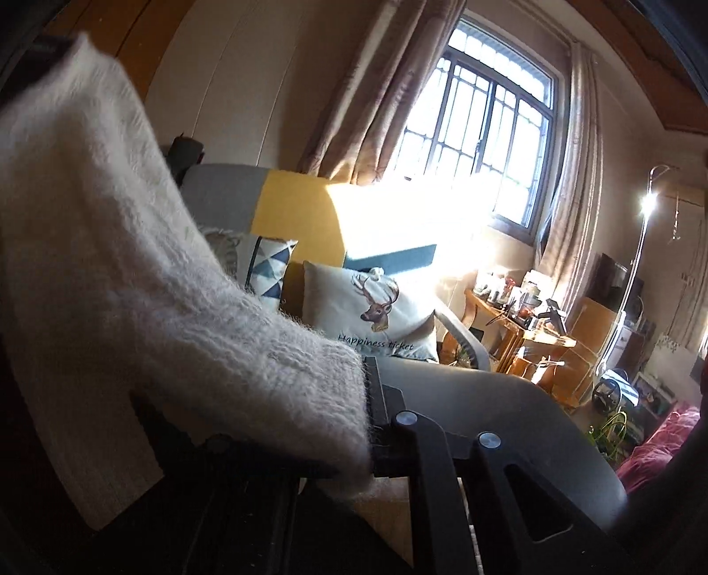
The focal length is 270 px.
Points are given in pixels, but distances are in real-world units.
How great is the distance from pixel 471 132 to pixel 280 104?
1125 mm

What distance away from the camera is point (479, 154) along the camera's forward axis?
4.427ft

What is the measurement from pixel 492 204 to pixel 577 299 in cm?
111.0

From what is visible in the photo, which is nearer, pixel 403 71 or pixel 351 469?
pixel 351 469

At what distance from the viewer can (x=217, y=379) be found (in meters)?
0.073

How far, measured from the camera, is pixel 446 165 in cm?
139.5

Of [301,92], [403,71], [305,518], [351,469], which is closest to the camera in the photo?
[351,469]

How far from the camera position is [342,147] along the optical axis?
1081 millimetres

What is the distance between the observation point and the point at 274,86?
1.031 meters

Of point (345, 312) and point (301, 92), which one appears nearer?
point (345, 312)

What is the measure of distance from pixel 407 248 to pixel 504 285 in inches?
25.12

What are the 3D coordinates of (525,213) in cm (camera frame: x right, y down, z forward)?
(121.0, -55.6, 151.6)

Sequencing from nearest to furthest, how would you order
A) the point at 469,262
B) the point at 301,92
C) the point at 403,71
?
the point at 403,71, the point at 301,92, the point at 469,262

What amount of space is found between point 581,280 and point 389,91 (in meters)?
1.589

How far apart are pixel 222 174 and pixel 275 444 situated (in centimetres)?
116.8

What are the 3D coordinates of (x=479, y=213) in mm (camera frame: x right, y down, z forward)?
(756, -471, 1407)

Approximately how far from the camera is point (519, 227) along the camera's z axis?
1.461 m

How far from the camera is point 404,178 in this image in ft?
4.461

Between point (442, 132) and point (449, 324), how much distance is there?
1.156m

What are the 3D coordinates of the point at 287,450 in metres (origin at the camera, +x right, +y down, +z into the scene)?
(-0.018, 0.047, 0.071)

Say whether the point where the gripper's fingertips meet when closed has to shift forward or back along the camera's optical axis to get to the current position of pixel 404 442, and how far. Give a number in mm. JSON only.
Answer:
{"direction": "back", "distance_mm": 53}

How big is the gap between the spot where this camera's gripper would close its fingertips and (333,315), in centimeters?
76.4

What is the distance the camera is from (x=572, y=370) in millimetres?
1510

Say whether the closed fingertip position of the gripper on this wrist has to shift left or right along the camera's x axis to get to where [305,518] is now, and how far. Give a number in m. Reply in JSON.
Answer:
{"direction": "left", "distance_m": 0.045}

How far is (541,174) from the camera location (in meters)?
1.377

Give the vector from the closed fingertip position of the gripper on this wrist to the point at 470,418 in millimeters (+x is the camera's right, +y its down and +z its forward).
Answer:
(218, 188, 293)
